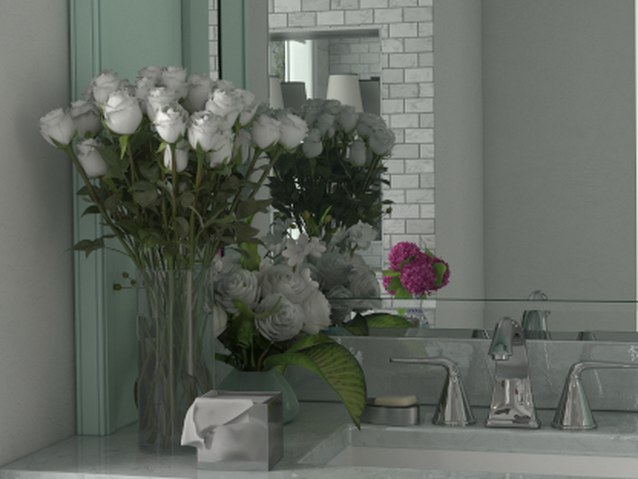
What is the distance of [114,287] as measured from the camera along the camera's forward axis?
8.05ft

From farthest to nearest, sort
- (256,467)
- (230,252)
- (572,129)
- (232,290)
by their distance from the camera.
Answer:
(230,252), (572,129), (232,290), (256,467)

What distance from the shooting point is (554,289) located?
2635 mm

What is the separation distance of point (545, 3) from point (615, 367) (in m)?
0.71

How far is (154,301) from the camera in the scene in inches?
88.0

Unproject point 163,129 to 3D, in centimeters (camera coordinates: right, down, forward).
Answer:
(-24, -17, 209)

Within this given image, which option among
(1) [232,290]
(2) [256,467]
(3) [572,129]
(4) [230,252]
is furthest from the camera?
(4) [230,252]

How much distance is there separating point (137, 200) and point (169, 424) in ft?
1.23

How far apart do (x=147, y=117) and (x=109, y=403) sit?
1.79ft

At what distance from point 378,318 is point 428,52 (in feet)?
1.76

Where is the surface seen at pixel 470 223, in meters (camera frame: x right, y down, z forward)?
(0.30, -0.03, 2.67)

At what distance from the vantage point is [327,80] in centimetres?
273

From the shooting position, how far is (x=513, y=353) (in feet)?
7.56

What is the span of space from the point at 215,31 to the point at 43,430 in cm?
91

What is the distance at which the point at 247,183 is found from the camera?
2.24 metres

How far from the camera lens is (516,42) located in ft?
8.63

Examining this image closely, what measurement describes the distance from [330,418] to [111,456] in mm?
492

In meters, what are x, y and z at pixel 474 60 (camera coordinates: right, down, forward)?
(0.30, -0.35, 2.65)

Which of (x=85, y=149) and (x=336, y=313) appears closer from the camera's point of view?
(x=85, y=149)

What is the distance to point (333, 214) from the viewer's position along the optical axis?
274 cm

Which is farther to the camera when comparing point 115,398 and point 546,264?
point 546,264

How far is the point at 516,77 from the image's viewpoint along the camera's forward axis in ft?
8.64

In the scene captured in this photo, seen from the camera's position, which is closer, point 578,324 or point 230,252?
point 578,324
